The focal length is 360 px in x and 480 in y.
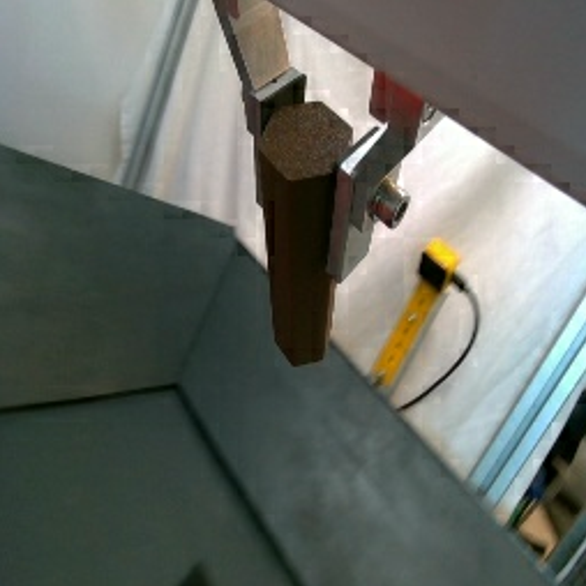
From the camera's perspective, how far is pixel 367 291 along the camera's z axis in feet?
2.069

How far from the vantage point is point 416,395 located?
0.575 meters

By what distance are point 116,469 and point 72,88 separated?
2.448 feet

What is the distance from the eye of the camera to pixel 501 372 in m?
0.511

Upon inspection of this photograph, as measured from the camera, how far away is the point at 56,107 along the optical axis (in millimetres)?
823

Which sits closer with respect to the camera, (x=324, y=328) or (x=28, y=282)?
(x=324, y=328)

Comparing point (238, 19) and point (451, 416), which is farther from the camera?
point (451, 416)

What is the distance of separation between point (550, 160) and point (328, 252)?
7.2 cm

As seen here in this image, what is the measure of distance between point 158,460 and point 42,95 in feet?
2.413

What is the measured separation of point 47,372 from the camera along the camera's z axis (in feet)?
1.260

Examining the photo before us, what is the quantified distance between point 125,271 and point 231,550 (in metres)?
0.290

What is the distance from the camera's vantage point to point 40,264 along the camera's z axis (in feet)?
1.272

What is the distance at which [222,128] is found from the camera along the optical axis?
844 millimetres

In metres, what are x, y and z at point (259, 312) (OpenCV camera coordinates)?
(-0.053, 0.023, 0.576)

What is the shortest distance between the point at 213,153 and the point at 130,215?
1.331 feet

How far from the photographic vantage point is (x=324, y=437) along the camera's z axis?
1.564 feet

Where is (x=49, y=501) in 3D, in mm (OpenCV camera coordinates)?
(-221, 142, 320)

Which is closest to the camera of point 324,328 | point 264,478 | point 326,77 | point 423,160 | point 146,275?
point 324,328

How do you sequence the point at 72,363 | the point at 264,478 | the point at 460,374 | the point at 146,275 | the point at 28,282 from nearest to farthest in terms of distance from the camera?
the point at 28,282
the point at 72,363
the point at 264,478
the point at 146,275
the point at 460,374

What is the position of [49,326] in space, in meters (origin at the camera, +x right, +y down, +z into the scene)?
(-0.269, 0.028, 0.390)

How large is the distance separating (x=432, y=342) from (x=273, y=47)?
52.0 cm

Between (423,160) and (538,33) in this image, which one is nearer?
(538,33)

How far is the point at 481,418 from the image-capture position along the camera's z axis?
52.0 centimetres
